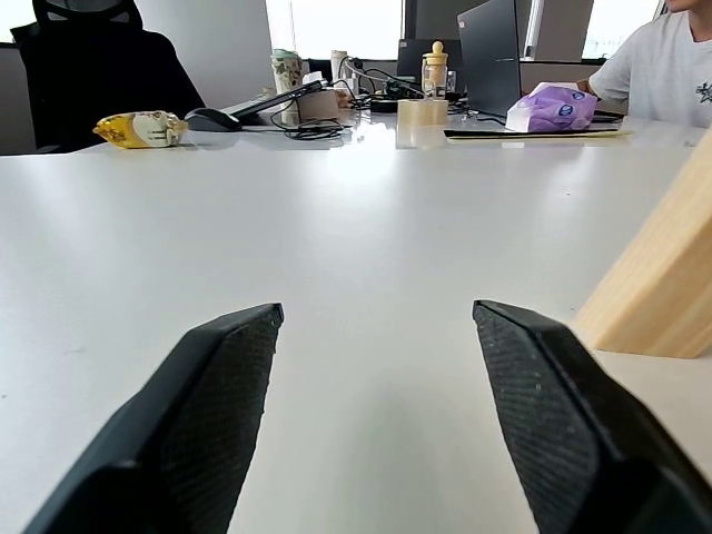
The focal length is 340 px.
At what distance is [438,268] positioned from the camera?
18.9 cm

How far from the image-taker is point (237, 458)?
0.072 m

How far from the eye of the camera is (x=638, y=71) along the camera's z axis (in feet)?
3.000

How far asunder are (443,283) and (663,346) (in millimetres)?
91

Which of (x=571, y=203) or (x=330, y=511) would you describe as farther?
(x=571, y=203)

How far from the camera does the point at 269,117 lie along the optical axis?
2.453ft

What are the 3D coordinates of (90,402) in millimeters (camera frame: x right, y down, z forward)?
(-93, 38, 113)

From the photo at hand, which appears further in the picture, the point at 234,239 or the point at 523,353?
the point at 234,239

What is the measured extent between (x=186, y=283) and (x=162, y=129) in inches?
15.66

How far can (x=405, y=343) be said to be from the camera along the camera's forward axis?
13.6cm

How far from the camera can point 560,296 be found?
0.164 meters

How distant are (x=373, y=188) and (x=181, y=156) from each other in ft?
0.895

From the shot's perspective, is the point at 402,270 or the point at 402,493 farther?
the point at 402,270

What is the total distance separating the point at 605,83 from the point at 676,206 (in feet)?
4.015

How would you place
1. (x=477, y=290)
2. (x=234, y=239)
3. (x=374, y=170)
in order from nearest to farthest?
(x=477, y=290) < (x=234, y=239) < (x=374, y=170)

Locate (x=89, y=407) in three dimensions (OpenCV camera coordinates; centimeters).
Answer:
(-9.1, 3.9, 11.0)

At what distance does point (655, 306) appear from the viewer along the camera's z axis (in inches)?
4.71

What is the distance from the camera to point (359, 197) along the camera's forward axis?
11.60 inches

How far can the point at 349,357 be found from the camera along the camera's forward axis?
0.425 ft

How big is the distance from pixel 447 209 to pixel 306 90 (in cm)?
59.8

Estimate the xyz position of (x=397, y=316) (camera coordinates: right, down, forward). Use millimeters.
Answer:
(14, 13, 152)

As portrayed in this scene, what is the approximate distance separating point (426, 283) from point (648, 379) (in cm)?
9.6

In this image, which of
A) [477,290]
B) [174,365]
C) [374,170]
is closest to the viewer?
[174,365]
